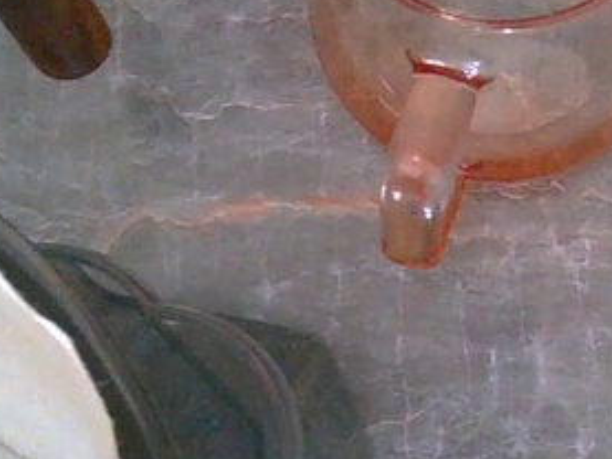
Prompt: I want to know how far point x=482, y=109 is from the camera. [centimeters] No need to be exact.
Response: The depth is 19 centimeters.

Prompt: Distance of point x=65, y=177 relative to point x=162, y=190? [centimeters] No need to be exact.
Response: The distance is about 3 centimeters.

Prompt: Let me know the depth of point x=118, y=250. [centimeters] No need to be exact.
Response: I'd estimate 27 centimeters.

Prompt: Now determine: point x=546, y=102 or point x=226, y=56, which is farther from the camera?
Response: Point x=226, y=56 is the farther one.

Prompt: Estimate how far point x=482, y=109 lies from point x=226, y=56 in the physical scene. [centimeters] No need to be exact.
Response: Looks like 10 centimeters.

